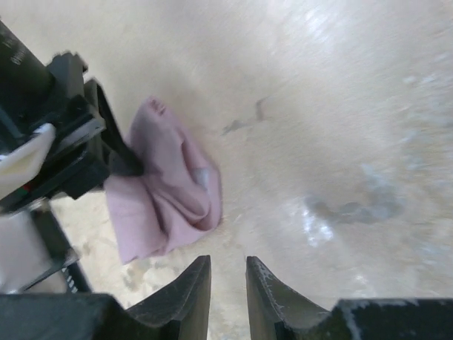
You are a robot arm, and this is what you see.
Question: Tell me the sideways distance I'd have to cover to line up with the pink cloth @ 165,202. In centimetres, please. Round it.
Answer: 5 cm to the left

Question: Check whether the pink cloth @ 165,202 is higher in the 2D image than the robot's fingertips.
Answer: yes

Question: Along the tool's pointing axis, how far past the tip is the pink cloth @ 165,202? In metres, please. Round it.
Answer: 0.08 m

